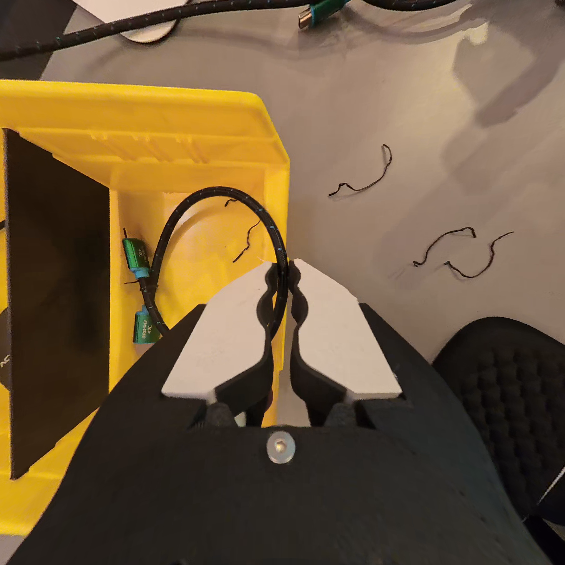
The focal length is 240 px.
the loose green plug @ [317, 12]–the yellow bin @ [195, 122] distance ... 0.158 m
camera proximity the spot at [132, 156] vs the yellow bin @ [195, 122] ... the yellow bin @ [195, 122]
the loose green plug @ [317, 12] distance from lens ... 0.179 m
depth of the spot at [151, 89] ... 0.100 m
